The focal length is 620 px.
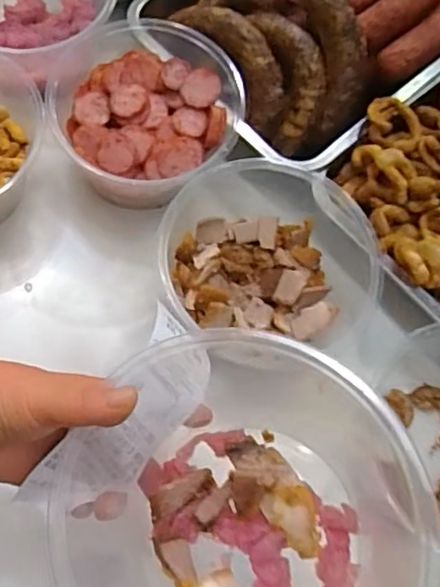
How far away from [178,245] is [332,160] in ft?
0.572

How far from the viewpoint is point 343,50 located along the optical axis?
0.596 m

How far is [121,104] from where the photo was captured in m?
0.536

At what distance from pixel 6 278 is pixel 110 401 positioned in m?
0.303

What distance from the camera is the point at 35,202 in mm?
563

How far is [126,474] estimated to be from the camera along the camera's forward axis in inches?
14.39

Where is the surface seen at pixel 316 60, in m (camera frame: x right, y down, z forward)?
(0.084, -0.217, 0.584)

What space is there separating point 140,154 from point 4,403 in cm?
29.3

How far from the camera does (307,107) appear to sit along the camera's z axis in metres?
0.587

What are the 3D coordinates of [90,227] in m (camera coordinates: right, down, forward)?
(-0.125, -0.065, 0.572)

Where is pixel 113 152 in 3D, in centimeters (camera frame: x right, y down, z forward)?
(-9.5, -12.5, 52.7)

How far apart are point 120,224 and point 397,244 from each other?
0.243 metres

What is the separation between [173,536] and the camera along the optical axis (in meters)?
0.375

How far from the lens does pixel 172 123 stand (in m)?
0.543

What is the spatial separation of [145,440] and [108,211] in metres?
0.276

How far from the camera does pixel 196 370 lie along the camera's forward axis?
0.391m

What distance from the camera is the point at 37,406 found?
0.300 metres

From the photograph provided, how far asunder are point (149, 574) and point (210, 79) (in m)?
0.397
